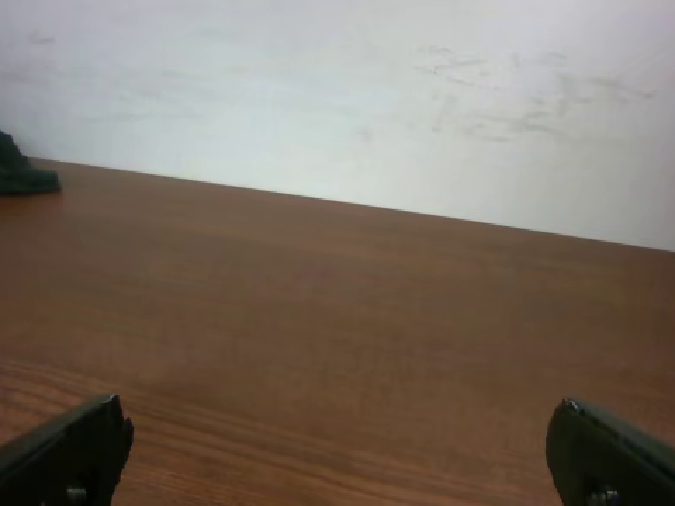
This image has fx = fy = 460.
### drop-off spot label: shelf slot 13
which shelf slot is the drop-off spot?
slot 13

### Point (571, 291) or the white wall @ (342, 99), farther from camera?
The white wall @ (342, 99)

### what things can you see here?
a brown wooden surface, a scuffed white wall, a bit of dark green fabric-like material and two dark gripper fingers.

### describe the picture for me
a gripper's two dark fingers point over a mostly bare brown wooden surface that meets a marked white wall, with something dark green at the left edge.

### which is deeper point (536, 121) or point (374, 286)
Point (536, 121)

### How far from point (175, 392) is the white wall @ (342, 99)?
408 mm

